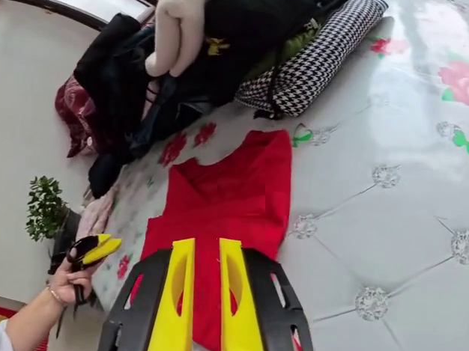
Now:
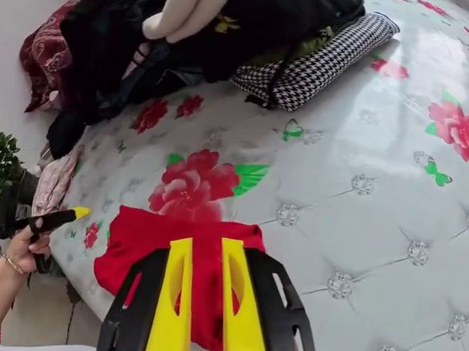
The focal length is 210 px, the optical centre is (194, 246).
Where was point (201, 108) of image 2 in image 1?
[215, 133]
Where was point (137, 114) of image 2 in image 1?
[162, 149]
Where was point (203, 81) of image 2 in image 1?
[213, 107]
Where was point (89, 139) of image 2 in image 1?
[124, 178]
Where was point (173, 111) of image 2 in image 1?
[191, 141]
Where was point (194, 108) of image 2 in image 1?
[209, 134]
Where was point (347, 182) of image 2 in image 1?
[367, 177]
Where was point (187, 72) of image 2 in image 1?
[198, 102]
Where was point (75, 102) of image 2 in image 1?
[106, 144]
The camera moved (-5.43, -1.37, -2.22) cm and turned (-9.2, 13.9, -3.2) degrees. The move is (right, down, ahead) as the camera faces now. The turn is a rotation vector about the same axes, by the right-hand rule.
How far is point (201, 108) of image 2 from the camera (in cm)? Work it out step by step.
In image 1: (215, 133)
Lens distortion: too large to triangulate
Estimated depth ≈ 42.8 cm
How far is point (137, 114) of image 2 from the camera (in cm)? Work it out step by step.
In image 1: (162, 149)
Lens distortion: too large to triangulate
Estimated depth ≈ 59.9 cm
